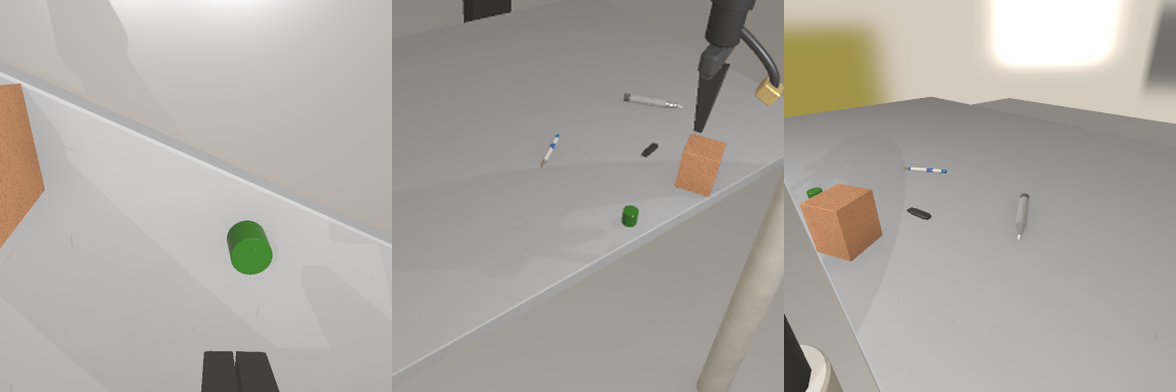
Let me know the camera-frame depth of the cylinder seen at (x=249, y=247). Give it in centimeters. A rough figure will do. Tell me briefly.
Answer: 29 centimetres, roughly.
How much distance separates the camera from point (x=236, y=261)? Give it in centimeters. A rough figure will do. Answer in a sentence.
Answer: It's about 29 centimetres away.
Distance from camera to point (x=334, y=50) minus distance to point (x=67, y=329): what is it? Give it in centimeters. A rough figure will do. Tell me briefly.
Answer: Around 71 centimetres, I think.
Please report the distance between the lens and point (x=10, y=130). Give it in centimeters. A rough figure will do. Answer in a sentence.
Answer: I'd say 25 centimetres.
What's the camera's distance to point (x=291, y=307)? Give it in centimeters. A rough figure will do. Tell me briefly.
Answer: Roughly 34 centimetres.
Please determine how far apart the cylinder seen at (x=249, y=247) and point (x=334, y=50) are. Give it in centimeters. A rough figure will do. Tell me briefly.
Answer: ~90 centimetres
